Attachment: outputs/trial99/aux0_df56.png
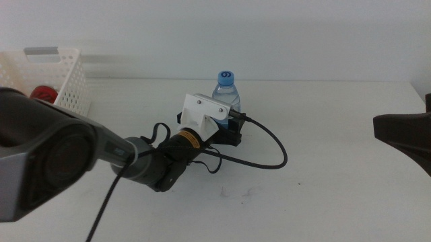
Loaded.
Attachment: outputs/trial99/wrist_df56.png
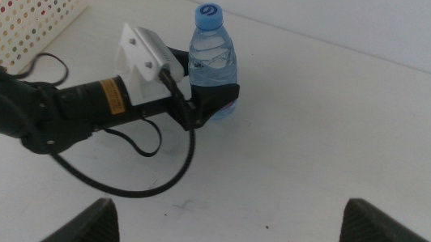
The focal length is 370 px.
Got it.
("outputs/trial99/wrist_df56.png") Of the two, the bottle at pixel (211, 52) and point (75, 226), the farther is the bottle at pixel (211, 52).
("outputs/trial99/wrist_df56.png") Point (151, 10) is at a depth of 26.9 inches.
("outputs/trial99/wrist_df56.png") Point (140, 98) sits 16.1 inches from the camera.
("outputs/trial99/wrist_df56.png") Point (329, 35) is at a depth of 24.7 inches.
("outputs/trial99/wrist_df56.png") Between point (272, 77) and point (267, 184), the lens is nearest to point (267, 184).
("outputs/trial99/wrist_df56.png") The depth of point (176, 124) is 20.8 inches.
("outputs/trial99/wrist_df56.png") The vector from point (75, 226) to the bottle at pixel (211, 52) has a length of 13.9 inches.
